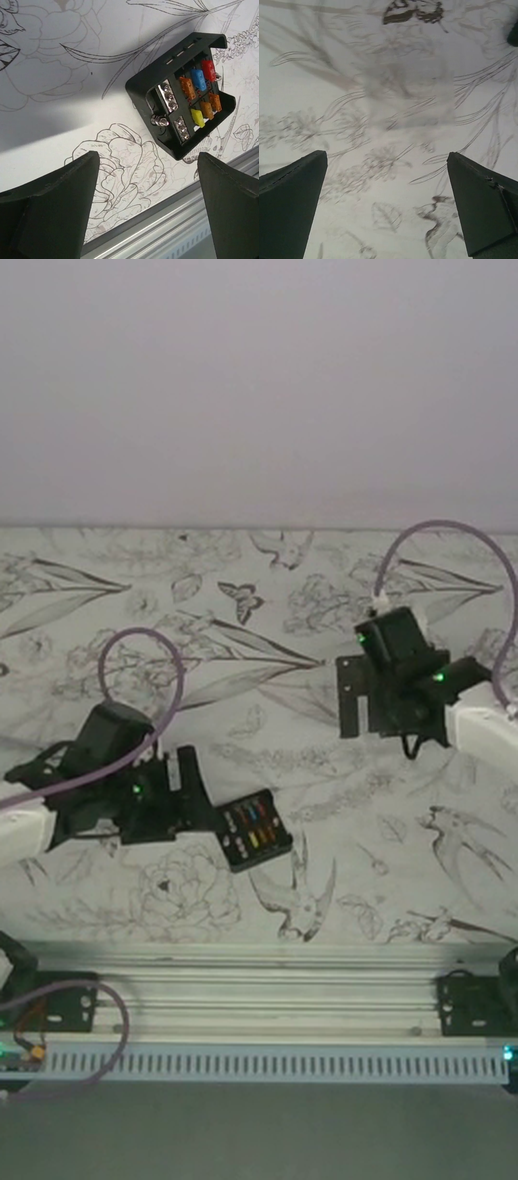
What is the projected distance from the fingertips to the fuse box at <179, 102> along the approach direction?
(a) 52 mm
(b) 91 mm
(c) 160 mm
a
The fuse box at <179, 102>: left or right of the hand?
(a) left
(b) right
b
